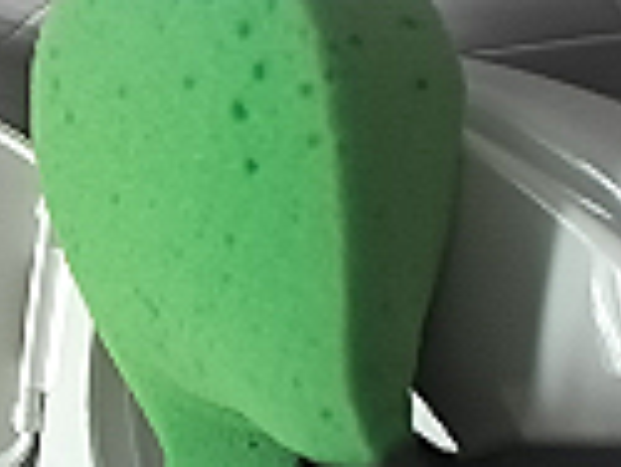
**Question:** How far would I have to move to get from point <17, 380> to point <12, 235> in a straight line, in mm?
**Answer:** 131 millimetres

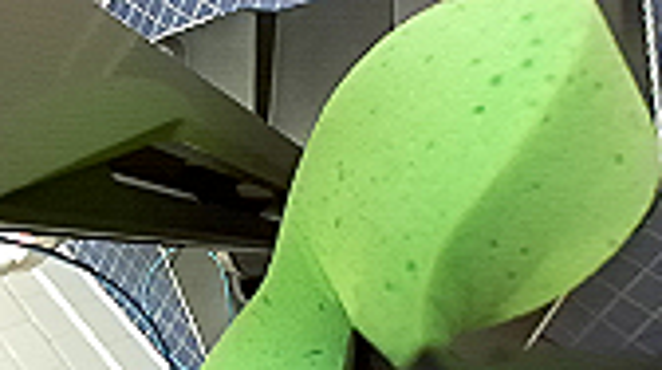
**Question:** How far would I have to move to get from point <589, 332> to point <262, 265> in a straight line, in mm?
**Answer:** 572 millimetres

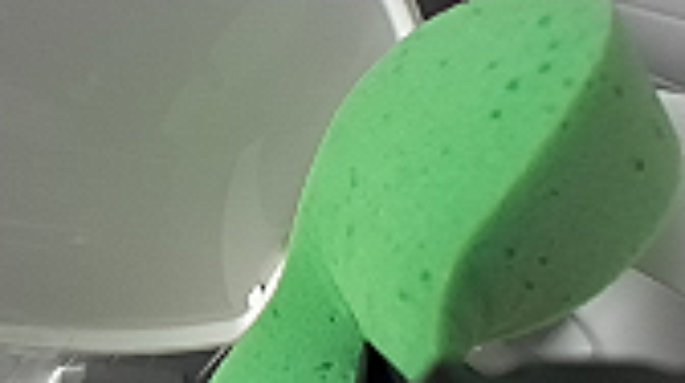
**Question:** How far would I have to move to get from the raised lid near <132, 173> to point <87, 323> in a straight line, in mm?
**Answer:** 129 millimetres

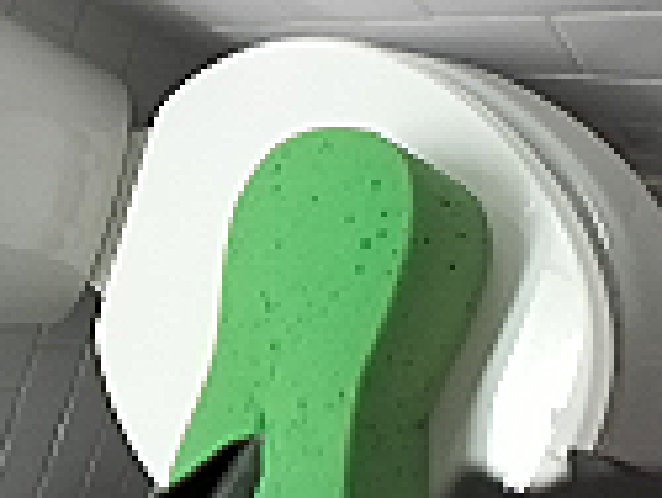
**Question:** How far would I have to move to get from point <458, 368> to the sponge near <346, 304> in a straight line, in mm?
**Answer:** 67 millimetres

